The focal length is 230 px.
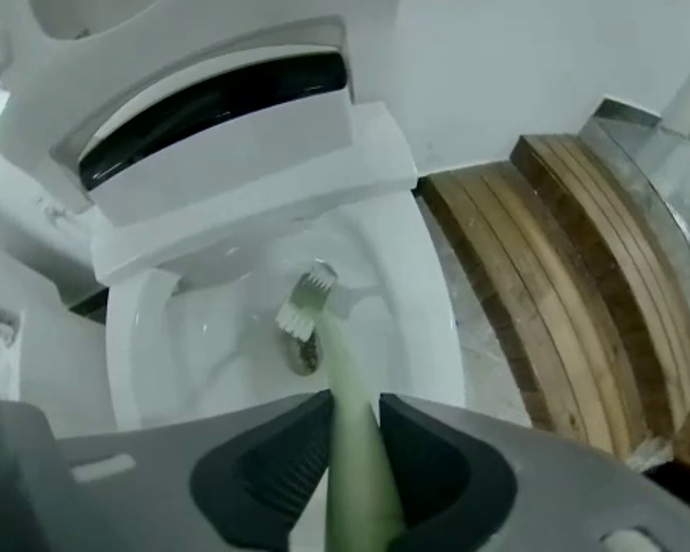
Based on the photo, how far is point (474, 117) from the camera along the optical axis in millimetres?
473

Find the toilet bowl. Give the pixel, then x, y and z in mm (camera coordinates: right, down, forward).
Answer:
[443, 333], at (82, 47, 179)

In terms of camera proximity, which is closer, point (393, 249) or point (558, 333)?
point (393, 249)

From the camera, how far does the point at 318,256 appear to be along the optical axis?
1.106 feet

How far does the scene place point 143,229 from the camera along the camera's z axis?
208 millimetres

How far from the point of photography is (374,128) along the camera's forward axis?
21.3cm

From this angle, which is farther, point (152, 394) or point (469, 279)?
point (469, 279)

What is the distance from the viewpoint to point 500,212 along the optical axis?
1.829 feet

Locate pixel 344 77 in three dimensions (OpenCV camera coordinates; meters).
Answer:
(-0.003, -0.174, 0.169)

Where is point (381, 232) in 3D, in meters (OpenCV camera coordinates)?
(0.035, -0.043, 0.221)

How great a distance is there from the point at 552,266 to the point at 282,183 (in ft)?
2.174

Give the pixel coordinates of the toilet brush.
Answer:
[342,390]

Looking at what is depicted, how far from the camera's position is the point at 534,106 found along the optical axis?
0.451 m

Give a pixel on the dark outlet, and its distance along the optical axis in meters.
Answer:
[299,353], 0.421 meters

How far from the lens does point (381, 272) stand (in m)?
0.211

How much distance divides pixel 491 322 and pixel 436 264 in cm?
45.7

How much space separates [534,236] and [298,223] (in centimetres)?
61.8

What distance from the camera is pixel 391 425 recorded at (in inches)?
3.64

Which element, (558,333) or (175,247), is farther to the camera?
(558,333)

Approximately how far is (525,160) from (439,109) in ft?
1.223
